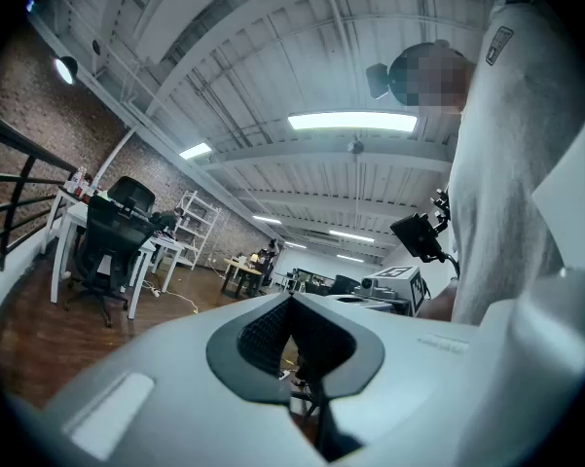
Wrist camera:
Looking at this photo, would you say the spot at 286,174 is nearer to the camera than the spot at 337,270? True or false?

true

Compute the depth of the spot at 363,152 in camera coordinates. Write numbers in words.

one hundred sixty-three centimetres

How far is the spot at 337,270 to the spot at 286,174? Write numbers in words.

three hundred sixty-two centimetres

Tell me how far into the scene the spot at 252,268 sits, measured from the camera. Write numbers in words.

three hundred seventy-nine centimetres

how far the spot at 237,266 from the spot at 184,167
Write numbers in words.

three hundred thirteen centimetres

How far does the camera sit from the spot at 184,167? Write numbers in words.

three hundred thirty-one centimetres

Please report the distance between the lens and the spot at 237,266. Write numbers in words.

three hundred eighteen centimetres

